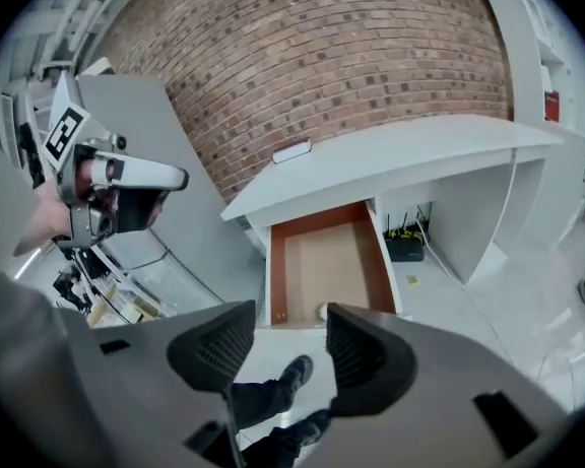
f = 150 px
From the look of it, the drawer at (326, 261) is 44.4 centimetres from the camera.
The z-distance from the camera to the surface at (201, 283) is 61.4 centimetres.
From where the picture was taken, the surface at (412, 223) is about 85.2 centimetres away.
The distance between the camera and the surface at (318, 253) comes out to 46.2 centimetres.
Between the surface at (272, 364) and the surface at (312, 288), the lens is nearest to the surface at (312, 288).
